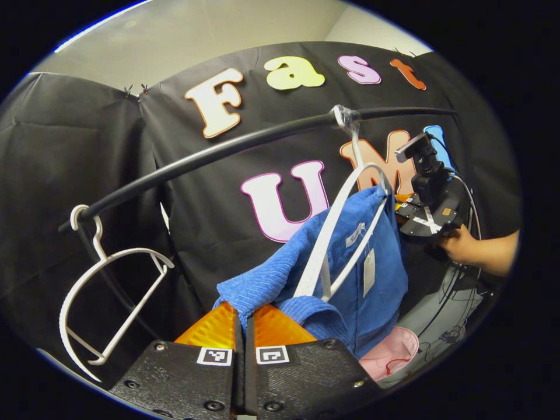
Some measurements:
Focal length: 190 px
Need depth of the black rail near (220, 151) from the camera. about 17.2cm
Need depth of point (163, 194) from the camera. about 64.4cm
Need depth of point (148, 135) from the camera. about 61.1cm
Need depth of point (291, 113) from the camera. about 60.7cm
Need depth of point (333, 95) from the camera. about 58.4cm
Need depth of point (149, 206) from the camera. about 56.2cm
